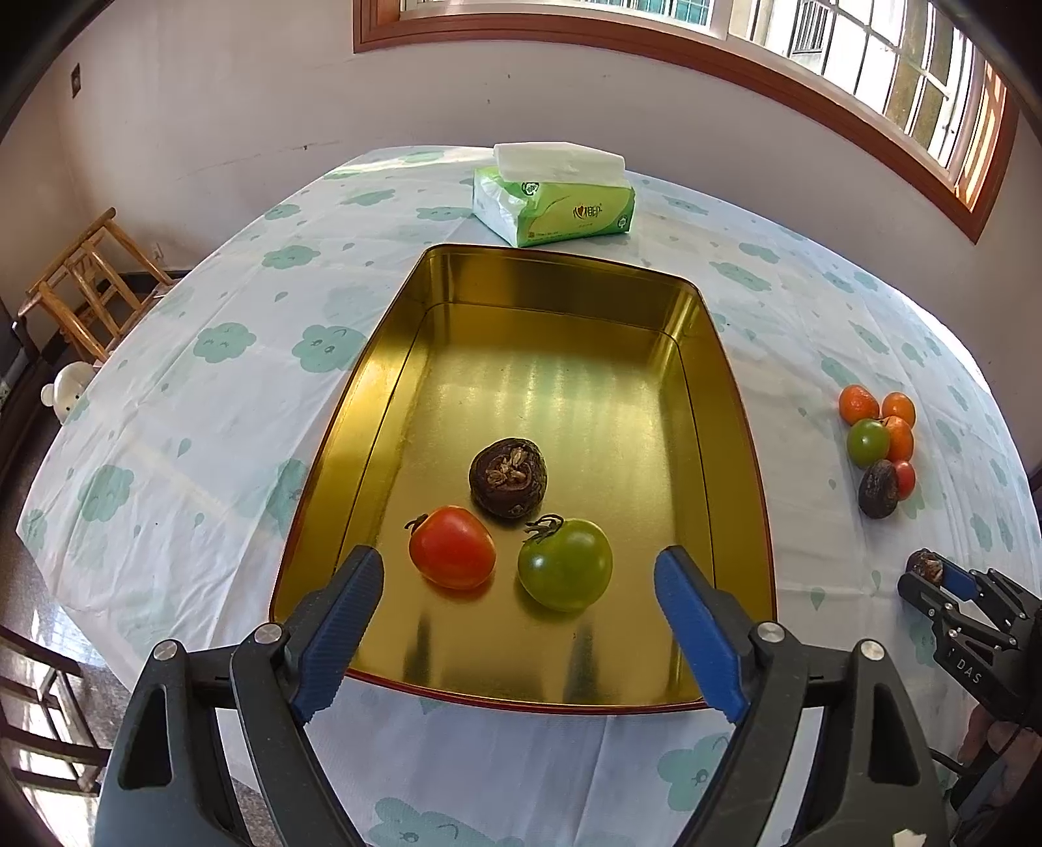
Report the point-to-point distance between the red tomato at (451, 547) and the green tissue pack at (554, 202).
1: 0.295 meters
2: 0.102 meters
3: 0.173 meters
1: 0.295 meters
I'm trying to tell which is farther from the camera, the red tomato at (451, 547) or the dark chestnut.
1: the red tomato
2: the dark chestnut
2: the dark chestnut
How wide should I open the fingers to get around the dark chestnut?
1: 0.053 meters
2: 0.034 meters
3: 0.082 meters
4: 0.022 meters
2: 0.034 meters
Is the green tomato at (565, 563)'s width bigger than 0.06 meters?
1: No
2: Yes
1: No
Which is closest to the camera between the green tomato at (565, 563) and the green tissue pack?
1: the green tomato
2: the green tissue pack
1: the green tomato
Give an estimate of the distance between the gold-lined toffee tin at (736, 443) and the green tomato at (565, 563).
1: 0.207 meters
2: 0.099 meters
3: 0.047 meters
4: 0.433 meters
2: 0.099 meters
